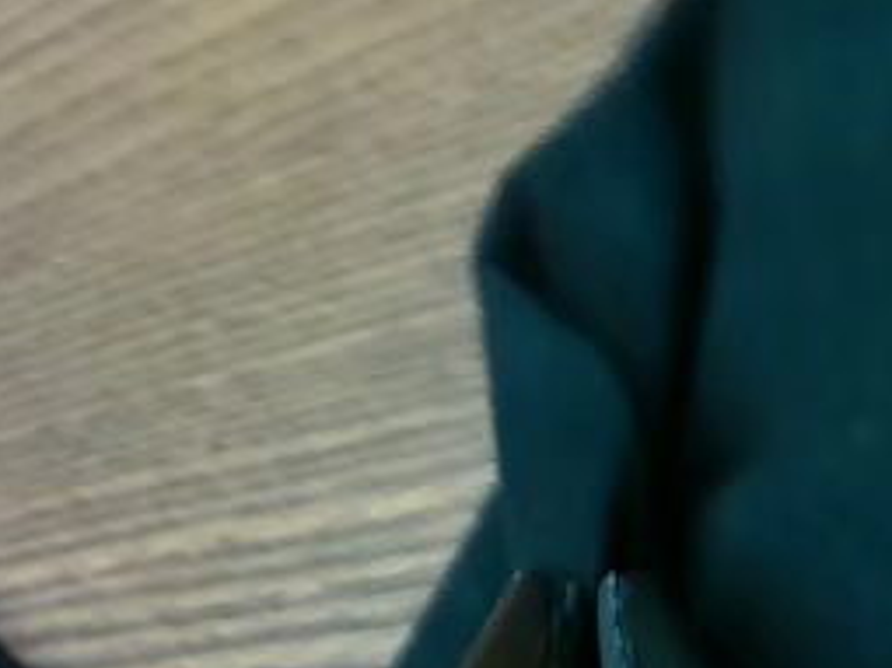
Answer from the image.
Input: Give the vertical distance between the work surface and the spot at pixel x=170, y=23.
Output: 0.0 centimetres
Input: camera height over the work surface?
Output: 12.5 centimetres
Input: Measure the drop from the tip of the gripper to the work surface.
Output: 3.2 centimetres
